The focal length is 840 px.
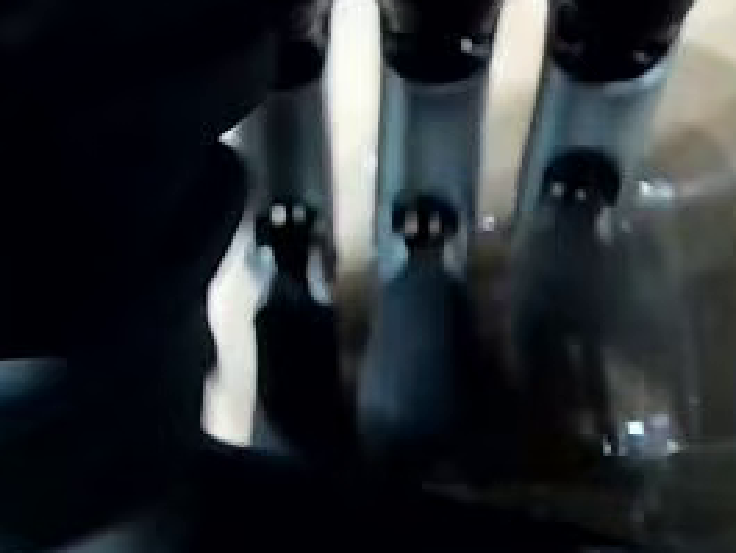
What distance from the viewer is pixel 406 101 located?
0.117m

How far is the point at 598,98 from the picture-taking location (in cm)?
11.4

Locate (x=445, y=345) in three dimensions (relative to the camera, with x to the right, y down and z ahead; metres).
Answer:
(0.012, 0.010, 0.126)

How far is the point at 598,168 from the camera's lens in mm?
121

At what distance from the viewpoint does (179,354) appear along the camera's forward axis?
6.5 centimetres

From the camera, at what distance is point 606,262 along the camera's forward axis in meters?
0.132

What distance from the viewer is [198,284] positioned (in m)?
0.064

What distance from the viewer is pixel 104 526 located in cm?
6.5

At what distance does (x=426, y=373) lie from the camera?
0.407ft

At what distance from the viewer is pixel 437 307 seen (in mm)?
127
